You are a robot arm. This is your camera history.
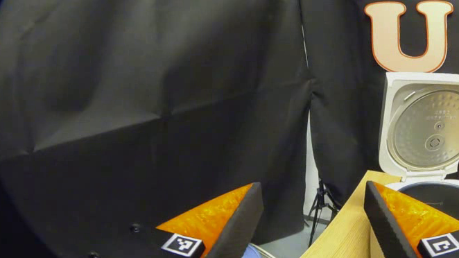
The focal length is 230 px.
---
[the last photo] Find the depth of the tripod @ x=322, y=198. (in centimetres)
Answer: about 113.2 centimeters
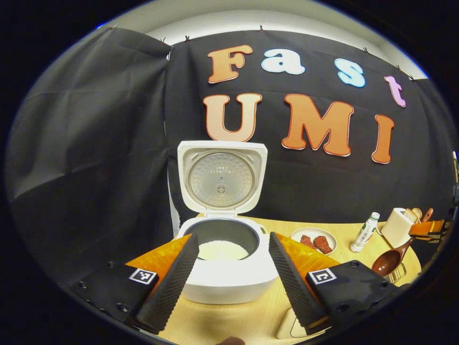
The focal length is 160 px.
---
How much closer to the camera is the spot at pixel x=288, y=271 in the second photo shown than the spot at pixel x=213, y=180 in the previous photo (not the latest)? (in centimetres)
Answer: 61.6 centimeters
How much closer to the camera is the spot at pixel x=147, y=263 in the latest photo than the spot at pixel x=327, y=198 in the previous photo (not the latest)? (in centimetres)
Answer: 106.0 centimeters
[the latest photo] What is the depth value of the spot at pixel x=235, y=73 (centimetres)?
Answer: about 69.1 centimeters
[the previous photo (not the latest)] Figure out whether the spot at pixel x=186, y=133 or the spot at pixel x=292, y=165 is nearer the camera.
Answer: the spot at pixel x=186, y=133
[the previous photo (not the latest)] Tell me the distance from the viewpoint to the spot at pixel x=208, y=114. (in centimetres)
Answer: about 63.3 centimeters
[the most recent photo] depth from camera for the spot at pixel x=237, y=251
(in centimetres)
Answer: about 42.5 centimeters
